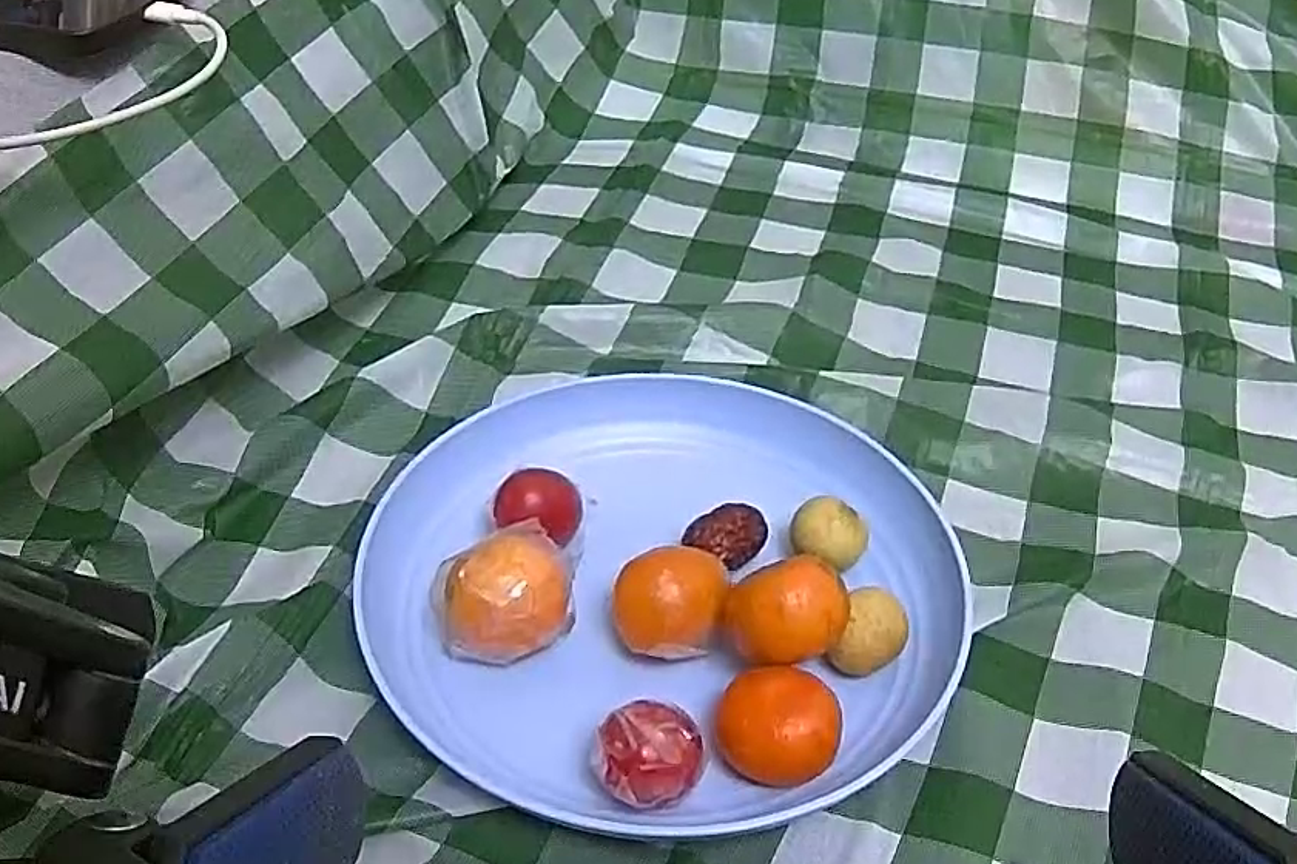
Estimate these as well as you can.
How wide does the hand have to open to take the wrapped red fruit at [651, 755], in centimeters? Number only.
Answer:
3
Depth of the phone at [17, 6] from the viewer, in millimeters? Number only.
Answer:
361
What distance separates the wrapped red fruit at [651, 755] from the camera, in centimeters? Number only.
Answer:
31
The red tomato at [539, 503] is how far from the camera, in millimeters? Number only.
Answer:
387
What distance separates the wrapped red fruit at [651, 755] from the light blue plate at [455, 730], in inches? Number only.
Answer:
3
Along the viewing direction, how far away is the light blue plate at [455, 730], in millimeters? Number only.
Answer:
339
